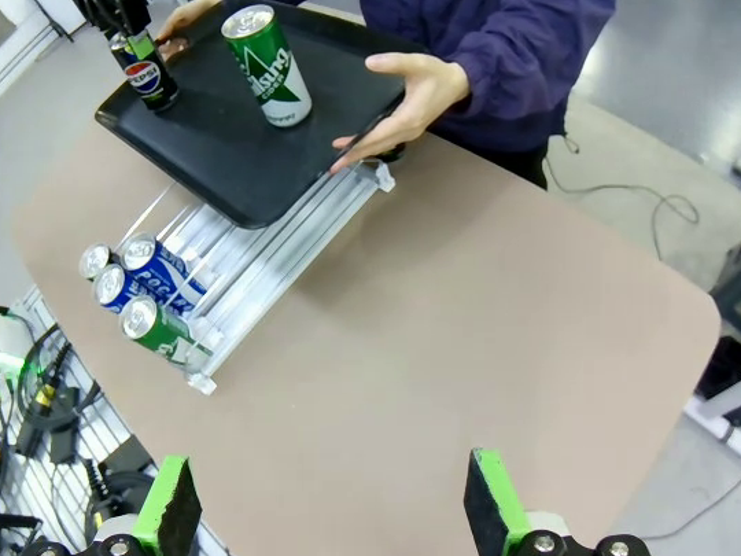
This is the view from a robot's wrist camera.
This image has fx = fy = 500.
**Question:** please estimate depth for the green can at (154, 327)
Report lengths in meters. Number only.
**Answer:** 0.521

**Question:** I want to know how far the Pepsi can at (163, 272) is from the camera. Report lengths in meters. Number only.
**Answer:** 0.586

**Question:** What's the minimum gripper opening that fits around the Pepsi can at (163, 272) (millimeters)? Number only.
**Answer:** 53

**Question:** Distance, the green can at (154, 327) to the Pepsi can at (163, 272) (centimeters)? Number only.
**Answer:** 9.3

